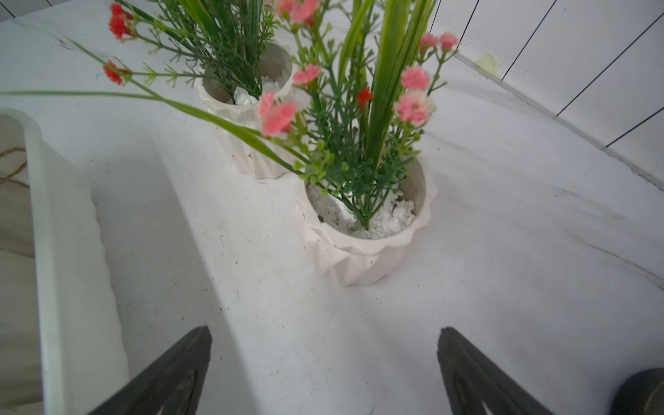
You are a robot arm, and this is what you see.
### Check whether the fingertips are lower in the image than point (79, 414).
no

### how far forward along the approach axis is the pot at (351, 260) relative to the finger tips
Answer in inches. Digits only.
1.7

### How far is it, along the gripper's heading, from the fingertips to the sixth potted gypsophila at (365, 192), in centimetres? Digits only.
5.5

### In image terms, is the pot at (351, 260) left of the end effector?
no

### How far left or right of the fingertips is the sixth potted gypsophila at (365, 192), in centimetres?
right: 2.2

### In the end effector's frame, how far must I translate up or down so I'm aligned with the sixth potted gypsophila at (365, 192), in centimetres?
up: 3.8

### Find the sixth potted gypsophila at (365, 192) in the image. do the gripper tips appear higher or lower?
lower

